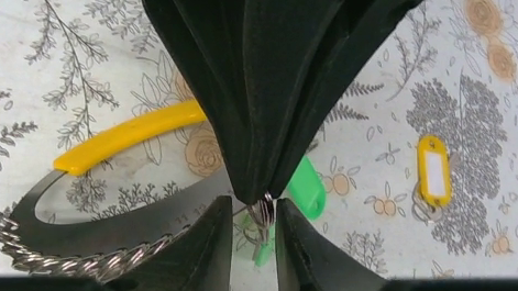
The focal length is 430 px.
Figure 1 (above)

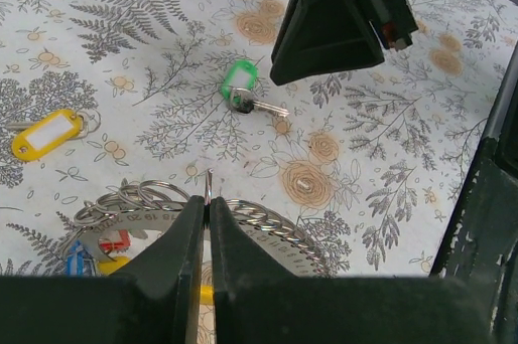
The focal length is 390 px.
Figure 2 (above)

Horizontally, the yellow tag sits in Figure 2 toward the left.
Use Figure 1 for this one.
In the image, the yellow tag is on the right.
